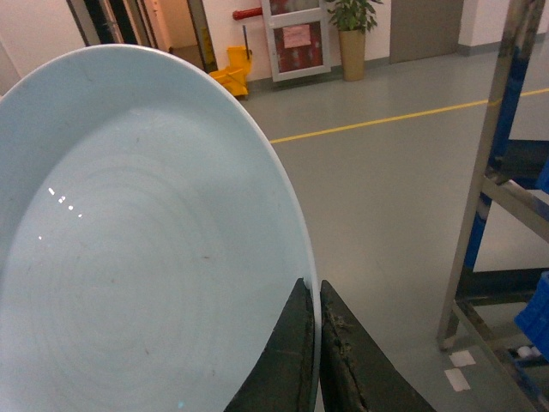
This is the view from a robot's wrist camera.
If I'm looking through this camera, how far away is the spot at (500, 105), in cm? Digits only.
67.1
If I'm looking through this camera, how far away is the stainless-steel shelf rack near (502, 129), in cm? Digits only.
69.8
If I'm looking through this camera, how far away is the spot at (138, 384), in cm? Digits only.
12.5
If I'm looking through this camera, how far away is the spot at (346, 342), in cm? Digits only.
7.3
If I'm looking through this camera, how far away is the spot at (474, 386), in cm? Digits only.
104.0
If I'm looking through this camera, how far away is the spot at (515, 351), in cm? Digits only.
84.9
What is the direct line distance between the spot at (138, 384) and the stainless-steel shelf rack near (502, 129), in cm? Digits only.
80.1
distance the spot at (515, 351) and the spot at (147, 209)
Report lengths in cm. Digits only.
102.0
